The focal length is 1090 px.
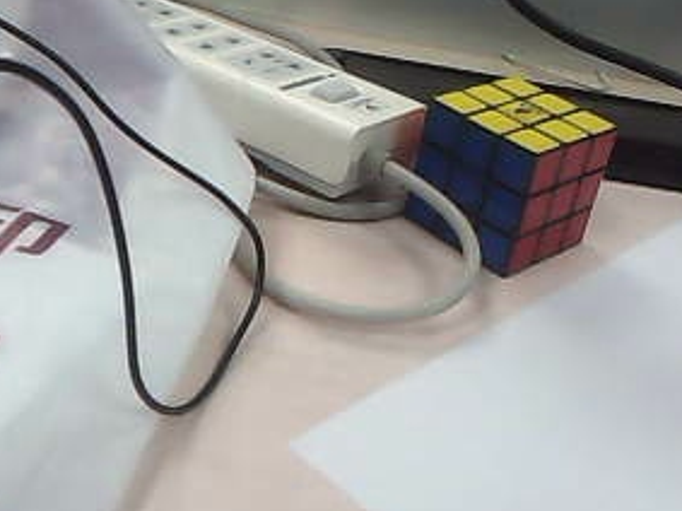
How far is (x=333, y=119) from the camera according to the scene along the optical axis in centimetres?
45.4

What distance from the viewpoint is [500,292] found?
44.3 cm

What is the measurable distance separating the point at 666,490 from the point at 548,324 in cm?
9.0

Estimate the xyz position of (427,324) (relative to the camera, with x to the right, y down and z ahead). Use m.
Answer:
(0.033, 0.026, 0.416)

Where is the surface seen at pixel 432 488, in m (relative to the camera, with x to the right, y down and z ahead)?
(0.028, 0.072, 0.341)

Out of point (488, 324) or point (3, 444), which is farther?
point (488, 324)

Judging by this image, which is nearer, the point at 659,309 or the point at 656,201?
the point at 659,309

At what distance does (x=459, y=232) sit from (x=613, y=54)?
22.7 centimetres

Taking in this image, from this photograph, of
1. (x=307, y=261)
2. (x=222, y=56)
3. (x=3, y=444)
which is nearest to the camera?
(x=3, y=444)

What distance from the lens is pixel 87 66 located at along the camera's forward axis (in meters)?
0.441

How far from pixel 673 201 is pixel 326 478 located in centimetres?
28.1

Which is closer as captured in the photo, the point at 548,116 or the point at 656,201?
the point at 548,116

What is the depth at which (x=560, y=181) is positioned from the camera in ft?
1.466

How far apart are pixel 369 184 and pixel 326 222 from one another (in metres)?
0.026

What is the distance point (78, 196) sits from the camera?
394 millimetres

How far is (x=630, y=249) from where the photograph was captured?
0.492 m

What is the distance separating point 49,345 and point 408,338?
139 mm

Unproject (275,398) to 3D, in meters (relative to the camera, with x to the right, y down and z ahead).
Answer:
(-0.022, 0.048, 0.364)

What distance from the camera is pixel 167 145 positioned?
0.410 meters

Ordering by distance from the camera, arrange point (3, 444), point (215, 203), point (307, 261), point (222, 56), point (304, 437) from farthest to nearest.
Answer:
point (222, 56) → point (307, 261) → point (215, 203) → point (304, 437) → point (3, 444)

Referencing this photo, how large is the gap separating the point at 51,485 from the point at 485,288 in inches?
8.24

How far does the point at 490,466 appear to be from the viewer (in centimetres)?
35.4

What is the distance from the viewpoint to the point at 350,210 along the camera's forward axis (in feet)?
1.534
